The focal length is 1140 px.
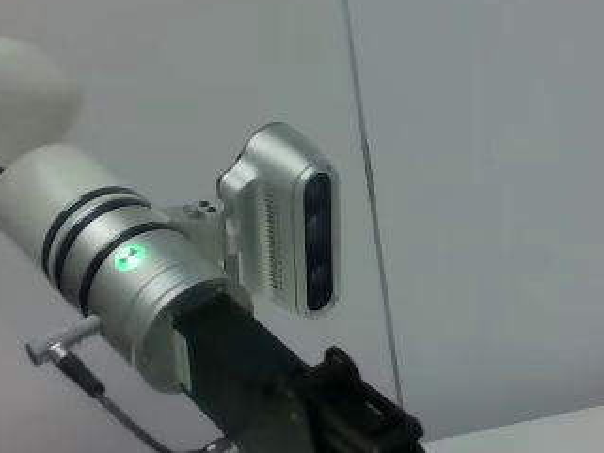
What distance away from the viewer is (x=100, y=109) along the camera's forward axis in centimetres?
83.8

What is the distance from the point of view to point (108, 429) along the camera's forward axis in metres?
0.85

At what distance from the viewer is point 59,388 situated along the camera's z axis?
2.751ft

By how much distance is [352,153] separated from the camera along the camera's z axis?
0.91m

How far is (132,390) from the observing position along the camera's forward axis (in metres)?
0.85

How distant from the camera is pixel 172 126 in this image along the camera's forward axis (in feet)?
2.84

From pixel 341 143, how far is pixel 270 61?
87mm

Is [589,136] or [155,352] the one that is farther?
[589,136]

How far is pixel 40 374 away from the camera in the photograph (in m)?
0.83

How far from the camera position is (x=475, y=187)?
926mm

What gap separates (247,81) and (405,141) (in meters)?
0.14

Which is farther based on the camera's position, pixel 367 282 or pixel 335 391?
pixel 367 282

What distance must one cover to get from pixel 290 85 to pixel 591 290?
307mm

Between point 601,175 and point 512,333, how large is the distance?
0.15 metres

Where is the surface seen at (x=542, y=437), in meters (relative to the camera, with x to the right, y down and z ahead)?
(0.175, 0.153, 0.825)

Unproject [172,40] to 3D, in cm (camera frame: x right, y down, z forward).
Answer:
(-9.7, -14.0, 85.9)

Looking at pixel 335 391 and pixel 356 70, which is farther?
pixel 356 70

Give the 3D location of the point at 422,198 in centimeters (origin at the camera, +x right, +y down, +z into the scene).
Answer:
(9.7, -2.3, 91.8)

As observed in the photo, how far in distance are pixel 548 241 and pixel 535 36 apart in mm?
169

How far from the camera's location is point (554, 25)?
0.92 metres
